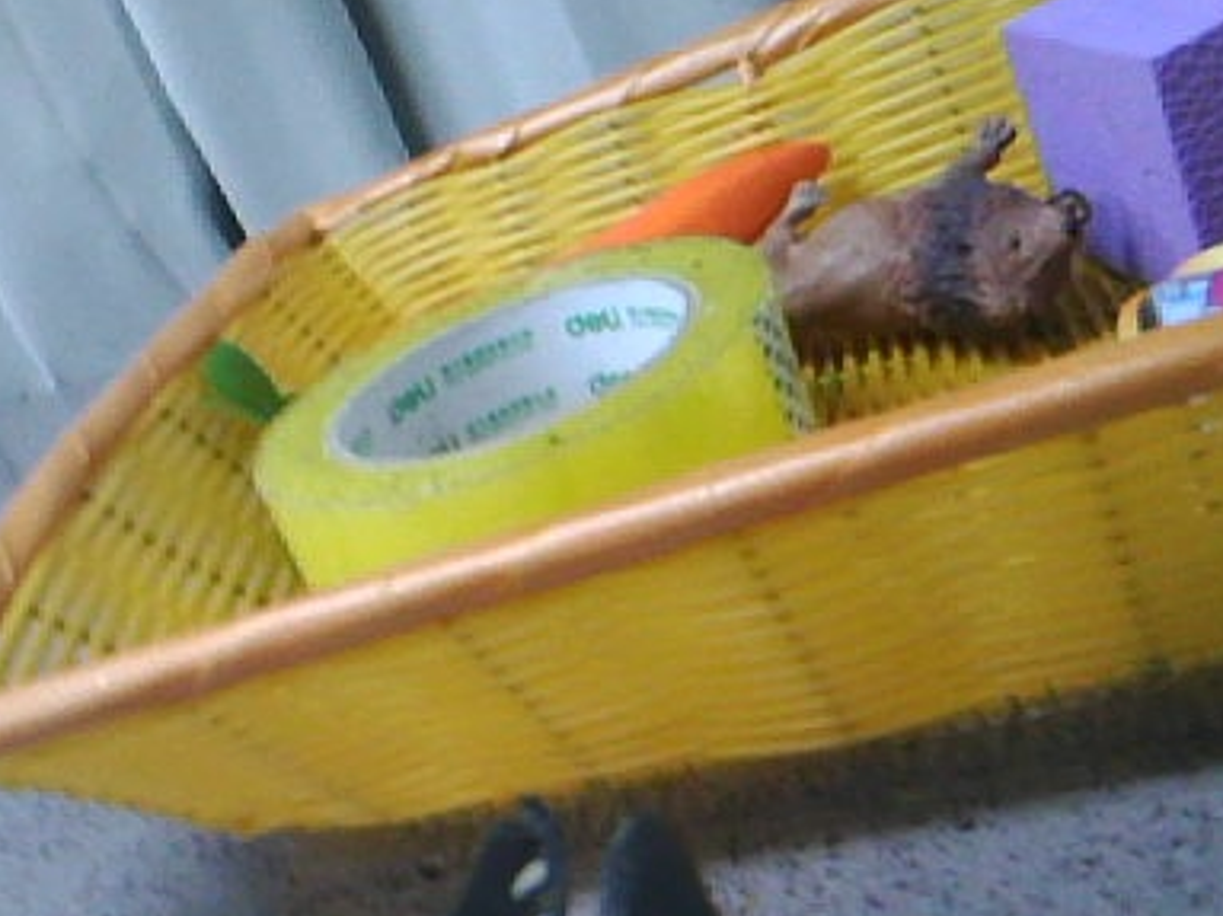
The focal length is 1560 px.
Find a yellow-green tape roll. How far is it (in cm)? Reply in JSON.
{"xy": [688, 375], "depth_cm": 27.7}
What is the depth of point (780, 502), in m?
0.198
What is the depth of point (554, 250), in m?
0.464
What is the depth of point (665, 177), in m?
0.454
